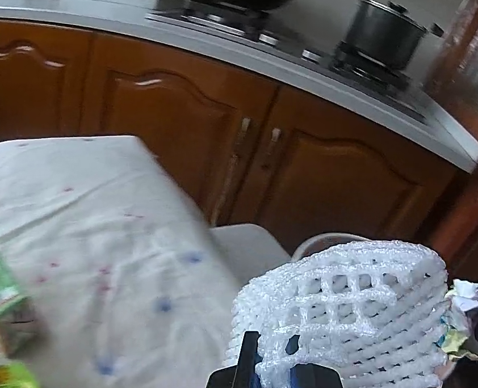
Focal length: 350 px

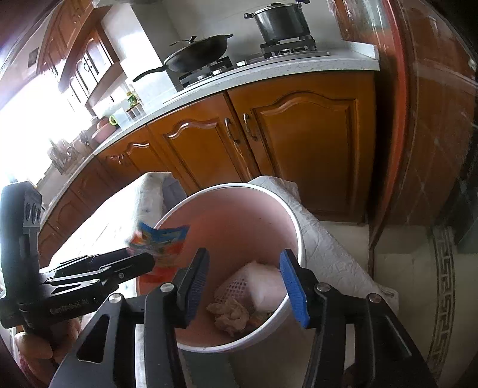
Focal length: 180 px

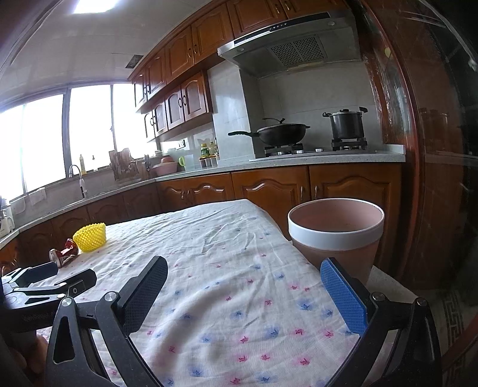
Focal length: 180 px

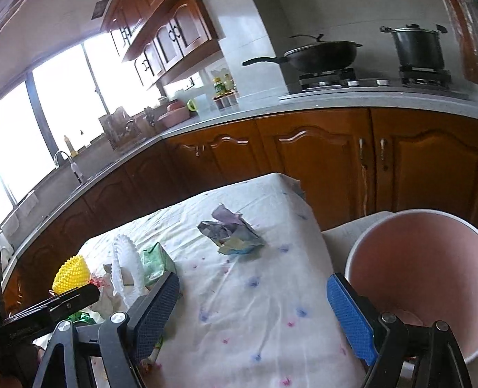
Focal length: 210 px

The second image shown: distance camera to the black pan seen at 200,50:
56.4cm
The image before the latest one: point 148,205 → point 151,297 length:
161.7cm
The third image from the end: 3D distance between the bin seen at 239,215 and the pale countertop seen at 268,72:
39.2cm
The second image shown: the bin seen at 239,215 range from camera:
26.9cm
